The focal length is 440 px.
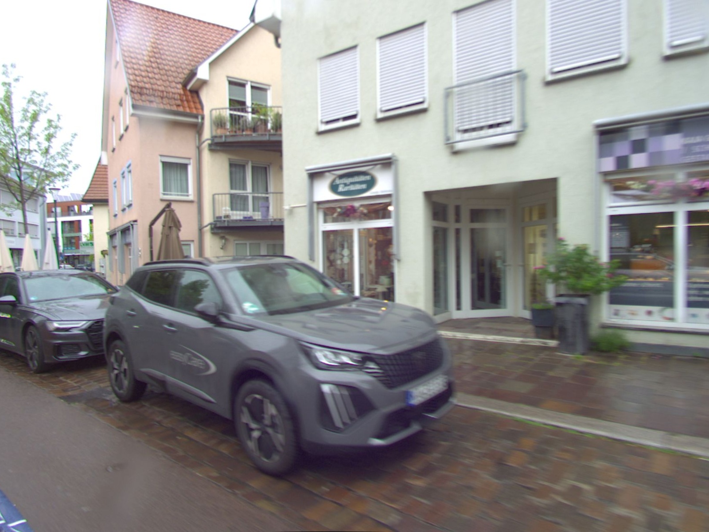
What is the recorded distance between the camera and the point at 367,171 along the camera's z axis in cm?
798

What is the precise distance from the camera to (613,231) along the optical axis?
20.4 ft

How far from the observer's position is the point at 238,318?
5.62 metres

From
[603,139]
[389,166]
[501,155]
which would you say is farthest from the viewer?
[389,166]

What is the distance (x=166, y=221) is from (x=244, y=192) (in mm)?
2837

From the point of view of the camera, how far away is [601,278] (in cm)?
605

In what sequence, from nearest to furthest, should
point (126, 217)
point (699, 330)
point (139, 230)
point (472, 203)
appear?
point (699, 330) → point (472, 203) → point (139, 230) → point (126, 217)

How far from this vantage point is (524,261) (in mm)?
8939

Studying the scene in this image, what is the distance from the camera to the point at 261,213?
14.6m

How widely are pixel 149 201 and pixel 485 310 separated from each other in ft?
36.3

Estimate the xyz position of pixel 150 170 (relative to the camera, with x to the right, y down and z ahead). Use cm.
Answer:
(-672, -308, 1422)

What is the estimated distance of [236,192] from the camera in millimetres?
15414

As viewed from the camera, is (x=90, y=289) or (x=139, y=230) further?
(x=139, y=230)

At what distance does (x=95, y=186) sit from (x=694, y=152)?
109 ft

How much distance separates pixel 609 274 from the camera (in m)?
6.16

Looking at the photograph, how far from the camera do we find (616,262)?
6.07 m

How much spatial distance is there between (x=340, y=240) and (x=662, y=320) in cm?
525

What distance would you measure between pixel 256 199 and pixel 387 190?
30.9 ft

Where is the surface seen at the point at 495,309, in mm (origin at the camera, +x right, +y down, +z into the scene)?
(2816, 849, 9048)

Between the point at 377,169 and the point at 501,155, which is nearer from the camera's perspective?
the point at 501,155

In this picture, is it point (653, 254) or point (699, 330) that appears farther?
point (653, 254)

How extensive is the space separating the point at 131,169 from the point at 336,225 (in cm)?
1019

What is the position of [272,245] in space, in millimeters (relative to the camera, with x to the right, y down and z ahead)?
(-3076, -729, 16328)
